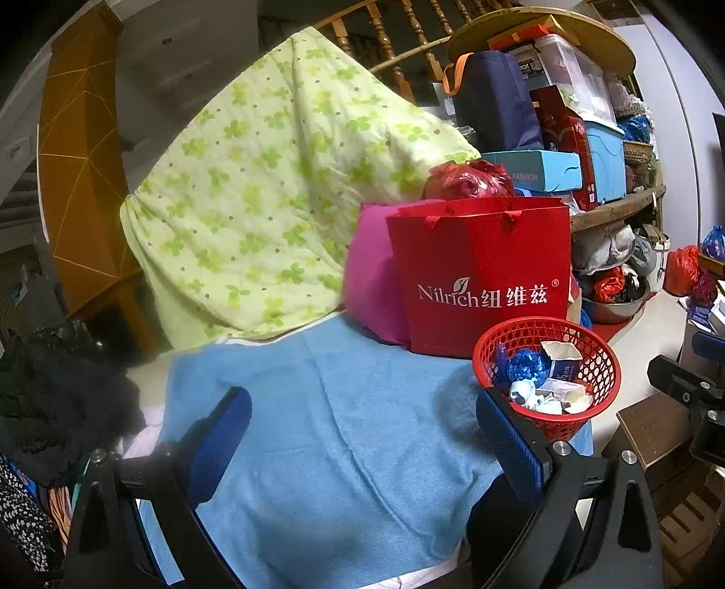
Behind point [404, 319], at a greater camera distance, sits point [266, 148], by 343 mm.
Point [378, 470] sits 389 mm from the camera.
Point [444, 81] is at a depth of 605 mm.
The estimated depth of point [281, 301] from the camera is 1058 mm.
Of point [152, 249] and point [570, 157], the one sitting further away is point [152, 249].
